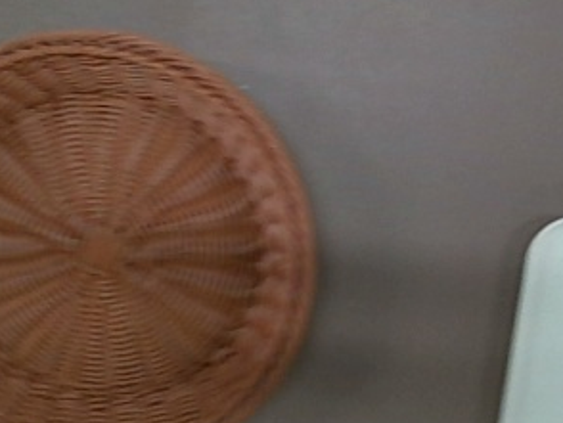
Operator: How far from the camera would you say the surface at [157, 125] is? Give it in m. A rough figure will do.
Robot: 0.52
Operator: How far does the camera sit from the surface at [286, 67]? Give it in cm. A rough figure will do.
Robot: 52
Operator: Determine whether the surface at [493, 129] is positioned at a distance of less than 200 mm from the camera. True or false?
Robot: false
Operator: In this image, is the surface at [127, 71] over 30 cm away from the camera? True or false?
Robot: true
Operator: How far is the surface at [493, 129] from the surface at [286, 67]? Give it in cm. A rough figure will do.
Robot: 15
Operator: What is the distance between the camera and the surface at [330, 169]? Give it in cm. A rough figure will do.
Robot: 53
